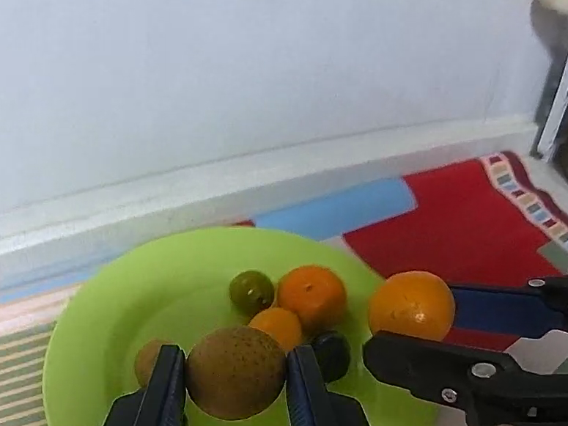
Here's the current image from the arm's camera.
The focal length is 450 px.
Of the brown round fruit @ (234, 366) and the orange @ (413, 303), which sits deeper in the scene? orange
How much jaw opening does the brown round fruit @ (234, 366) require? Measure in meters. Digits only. 0.025
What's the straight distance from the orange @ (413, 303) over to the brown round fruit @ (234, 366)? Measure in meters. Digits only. 0.068
